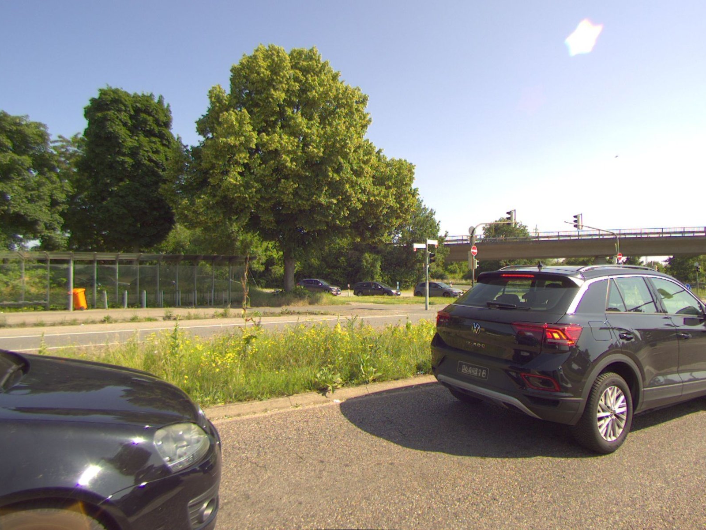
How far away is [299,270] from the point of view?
57.3m

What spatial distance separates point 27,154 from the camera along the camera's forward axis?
79.7 ft

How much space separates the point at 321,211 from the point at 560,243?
49.4 m

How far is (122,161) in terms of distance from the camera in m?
25.9

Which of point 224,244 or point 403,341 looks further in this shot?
point 224,244

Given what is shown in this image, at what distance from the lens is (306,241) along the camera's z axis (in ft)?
85.2

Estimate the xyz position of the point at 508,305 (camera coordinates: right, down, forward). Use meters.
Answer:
(1.41, 0.35, 3.92)

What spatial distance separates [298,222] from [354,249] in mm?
32255

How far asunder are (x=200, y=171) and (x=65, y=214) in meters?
9.57

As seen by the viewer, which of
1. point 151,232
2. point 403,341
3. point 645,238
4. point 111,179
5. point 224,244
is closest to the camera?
point 403,341

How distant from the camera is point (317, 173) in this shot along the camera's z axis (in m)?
20.8

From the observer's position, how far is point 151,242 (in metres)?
29.5

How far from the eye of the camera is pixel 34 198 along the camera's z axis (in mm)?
23381

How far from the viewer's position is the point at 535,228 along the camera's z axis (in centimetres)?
5799

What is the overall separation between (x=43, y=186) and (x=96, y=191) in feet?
10.3

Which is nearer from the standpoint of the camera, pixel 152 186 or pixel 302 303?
pixel 302 303

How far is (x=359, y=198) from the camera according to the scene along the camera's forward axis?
73.9ft

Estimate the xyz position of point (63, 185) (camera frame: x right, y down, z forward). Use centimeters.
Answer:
(-1667, -440, 2509)

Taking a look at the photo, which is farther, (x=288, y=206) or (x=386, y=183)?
(x=386, y=183)

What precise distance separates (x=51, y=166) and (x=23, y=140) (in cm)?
185

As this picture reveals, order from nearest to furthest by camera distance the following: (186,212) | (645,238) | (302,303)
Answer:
1. (186,212)
2. (302,303)
3. (645,238)

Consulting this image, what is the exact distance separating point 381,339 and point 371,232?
72.7ft

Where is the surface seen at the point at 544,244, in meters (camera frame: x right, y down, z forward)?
(26.87, -2.71, 60.92)
